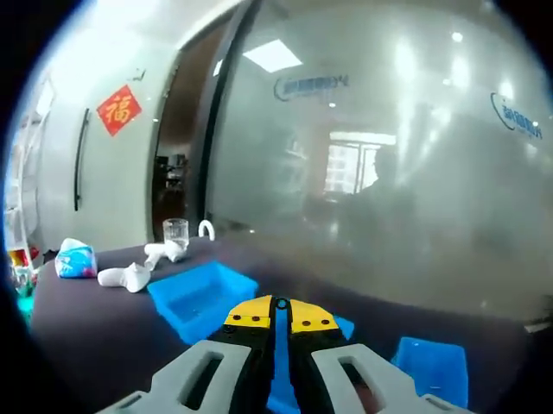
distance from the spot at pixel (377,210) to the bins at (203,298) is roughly 15.9 inches
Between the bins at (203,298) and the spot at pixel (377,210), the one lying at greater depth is the spot at pixel (377,210).
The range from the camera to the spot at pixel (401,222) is 13.6 inches.
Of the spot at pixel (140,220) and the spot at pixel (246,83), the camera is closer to the spot at pixel (246,83).
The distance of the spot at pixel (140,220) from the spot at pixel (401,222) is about 67.0 inches.
